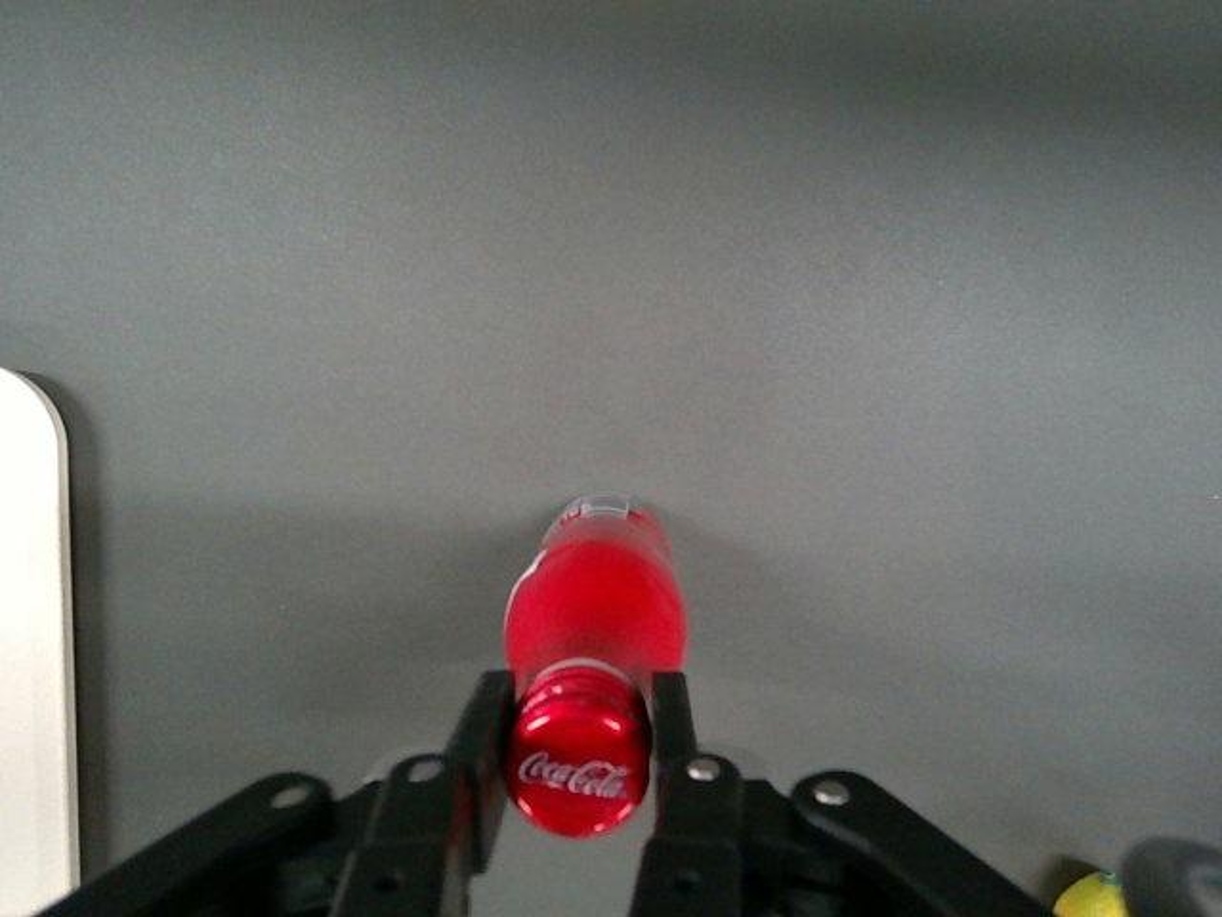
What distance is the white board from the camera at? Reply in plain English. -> Measured from the camera, the white board is 30.5 centimetres away.
